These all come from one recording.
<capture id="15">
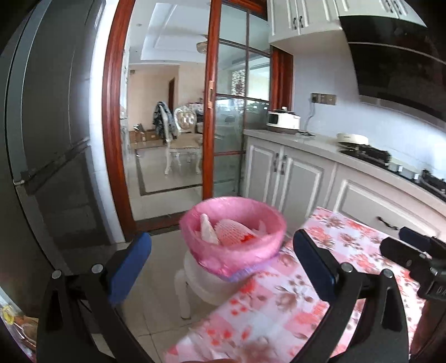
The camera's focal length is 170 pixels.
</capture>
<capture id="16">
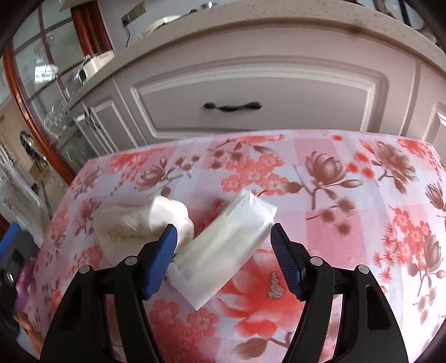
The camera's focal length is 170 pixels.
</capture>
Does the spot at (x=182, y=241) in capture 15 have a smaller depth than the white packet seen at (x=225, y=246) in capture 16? nope
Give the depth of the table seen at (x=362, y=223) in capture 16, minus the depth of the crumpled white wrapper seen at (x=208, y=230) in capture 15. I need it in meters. -0.30 m
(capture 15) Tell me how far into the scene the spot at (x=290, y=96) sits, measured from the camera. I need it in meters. 1.42 m
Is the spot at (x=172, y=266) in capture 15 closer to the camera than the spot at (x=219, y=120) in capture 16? nope
